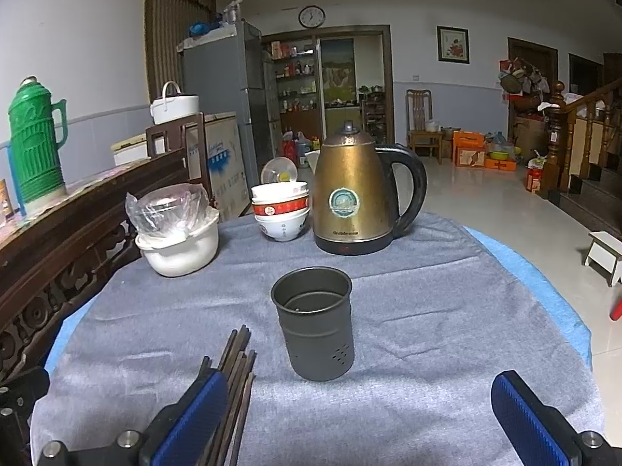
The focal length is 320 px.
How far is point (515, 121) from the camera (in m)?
4.072
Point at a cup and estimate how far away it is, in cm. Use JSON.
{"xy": [312, 300], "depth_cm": 35.4}
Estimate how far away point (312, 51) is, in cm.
382.2
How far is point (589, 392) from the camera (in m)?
0.266
